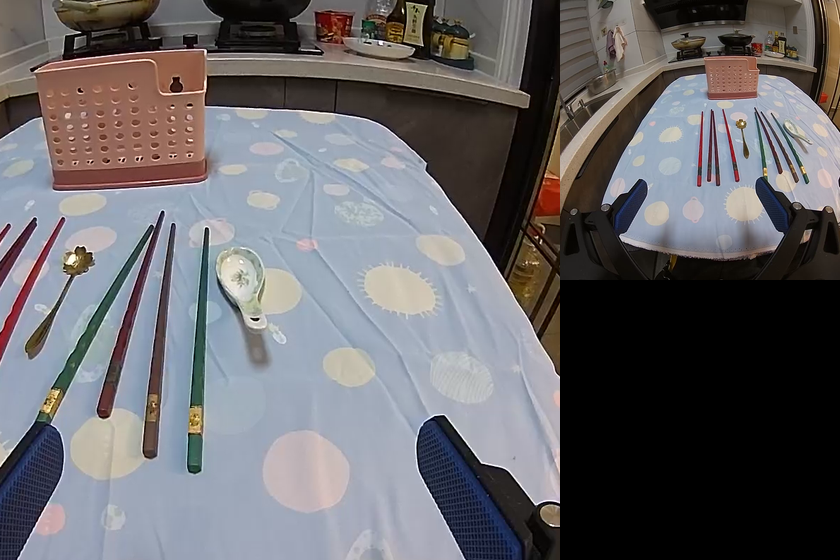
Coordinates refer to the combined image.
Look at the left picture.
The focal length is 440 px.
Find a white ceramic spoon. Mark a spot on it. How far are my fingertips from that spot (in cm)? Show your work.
Where the fingertips would meet: at (245, 425), depth: about 12.9 cm
White ceramic spoon: at (244, 285), depth: about 33.6 cm
Ahead = object depth - fingertip depth = 33.6 - 12.9 = 20.7 cm
Right of the fingertips: about 0.0 cm
Down from the fingertips: about -5.1 cm
Total distance = sqrt(ahead^2 + right^2 + down^2) = sqrt(20.7^2 + 0.0^2 + (-5.1)^2) = 21.3 cm
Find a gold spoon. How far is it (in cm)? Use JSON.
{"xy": [55, 298], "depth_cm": 32.3}
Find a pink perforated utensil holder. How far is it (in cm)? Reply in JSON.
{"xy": [125, 123], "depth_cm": 43.1}
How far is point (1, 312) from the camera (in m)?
0.310
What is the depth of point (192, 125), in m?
0.447
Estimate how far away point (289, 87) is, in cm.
91.6
